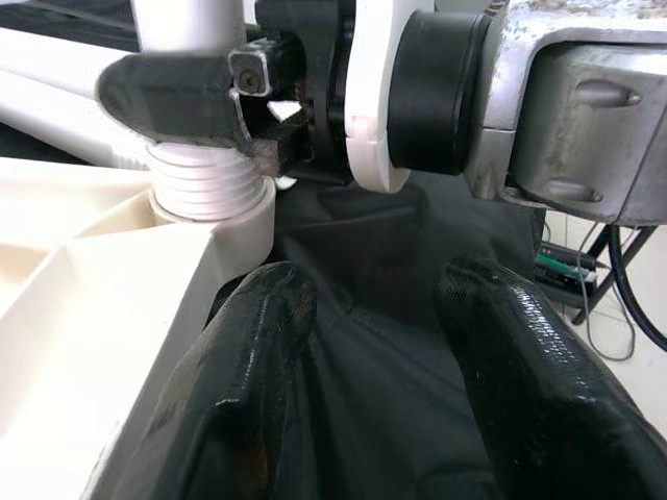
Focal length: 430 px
> depth from camera for the spot at x=550, y=327
(in cm) Digits only.
6.6
> Tell me how far into the scene the spot at x=394, y=442 sits, measured from the camera. (in cm) Digits only.
14.2
> what is distance of the spot at x=473, y=128 to the camera
(in cm) Digits only.
11.0
> Please tell me the depth of the spot at x=446, y=275 as seen from the camera. (in cm) Digits only.
9.5
